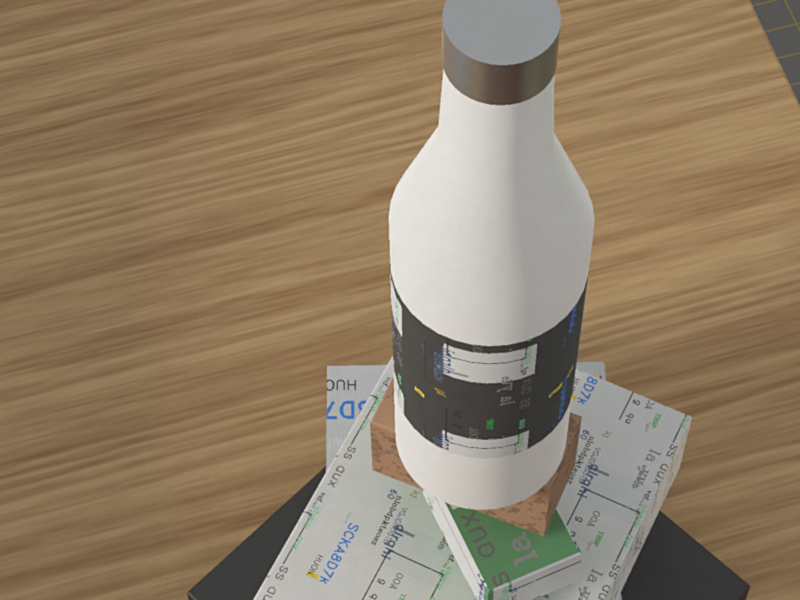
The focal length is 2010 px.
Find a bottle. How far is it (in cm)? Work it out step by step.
Pixel: (489, 266)
Edges: (390, 255), (590, 255)
Span in pixels = 590 − 390 = 200 px
Physical span ≈ 5.8 cm
Depth = focal length × physical span ÷ span in pixels = 2010 × 5.8 ÷ 200 = 58.3 cm
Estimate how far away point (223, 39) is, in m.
1.022
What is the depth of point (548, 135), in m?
0.541
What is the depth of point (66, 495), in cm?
89.3
